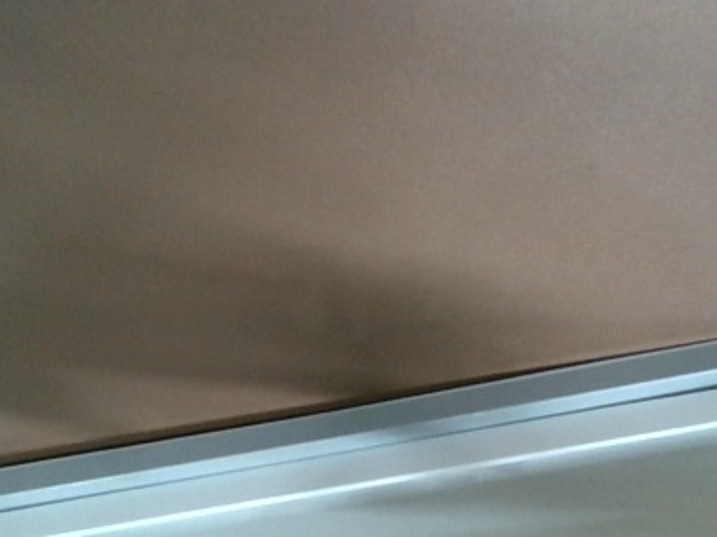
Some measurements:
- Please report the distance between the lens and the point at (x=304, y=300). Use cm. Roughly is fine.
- 18 cm
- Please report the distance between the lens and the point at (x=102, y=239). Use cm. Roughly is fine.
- 17 cm
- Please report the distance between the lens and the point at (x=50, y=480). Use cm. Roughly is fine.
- 20 cm
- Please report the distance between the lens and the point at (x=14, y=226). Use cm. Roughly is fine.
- 17 cm
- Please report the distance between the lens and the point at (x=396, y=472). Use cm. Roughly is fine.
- 18 cm
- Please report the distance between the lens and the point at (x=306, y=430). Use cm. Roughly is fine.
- 20 cm
